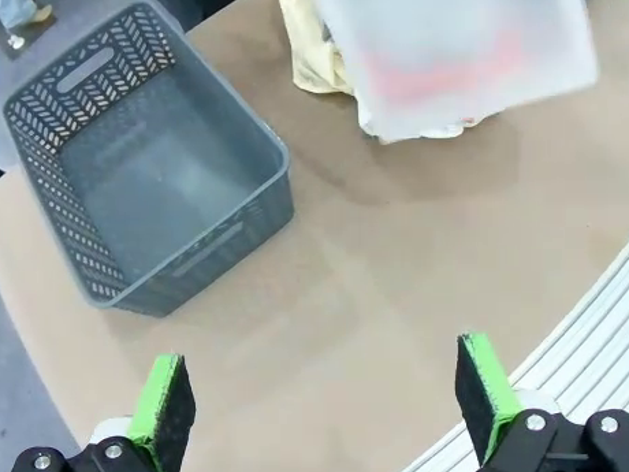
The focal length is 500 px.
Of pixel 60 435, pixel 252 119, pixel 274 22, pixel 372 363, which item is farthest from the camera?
pixel 60 435

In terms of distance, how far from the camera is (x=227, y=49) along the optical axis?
2.037 feet

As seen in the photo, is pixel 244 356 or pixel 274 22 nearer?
pixel 244 356

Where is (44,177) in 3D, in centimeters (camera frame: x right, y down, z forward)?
(-29.7, -6.2, 48.7)

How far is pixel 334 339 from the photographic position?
0.497 m

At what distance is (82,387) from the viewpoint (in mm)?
501

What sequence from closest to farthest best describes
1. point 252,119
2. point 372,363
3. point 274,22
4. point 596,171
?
1. point 252,119
2. point 372,363
3. point 596,171
4. point 274,22

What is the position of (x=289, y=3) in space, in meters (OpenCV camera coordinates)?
(-0.029, -0.278, 0.549)

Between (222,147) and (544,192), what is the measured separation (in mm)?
380

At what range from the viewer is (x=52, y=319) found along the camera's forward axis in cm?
52.9

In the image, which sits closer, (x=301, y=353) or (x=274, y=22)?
(x=301, y=353)

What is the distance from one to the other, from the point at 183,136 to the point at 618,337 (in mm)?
645

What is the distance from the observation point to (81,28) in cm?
184.9

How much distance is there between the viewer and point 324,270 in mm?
519

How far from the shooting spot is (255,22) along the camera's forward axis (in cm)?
63.1

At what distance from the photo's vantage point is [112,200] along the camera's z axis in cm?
56.4

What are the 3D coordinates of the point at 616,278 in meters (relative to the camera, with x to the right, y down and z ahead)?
(0.433, 0.066, 0.620)

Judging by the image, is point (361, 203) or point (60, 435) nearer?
point (361, 203)

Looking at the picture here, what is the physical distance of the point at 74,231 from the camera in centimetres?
47.2

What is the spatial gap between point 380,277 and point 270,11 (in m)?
0.395

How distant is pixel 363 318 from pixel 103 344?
29.0 centimetres

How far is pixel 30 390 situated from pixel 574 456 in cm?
167.4

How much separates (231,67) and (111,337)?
36.7cm
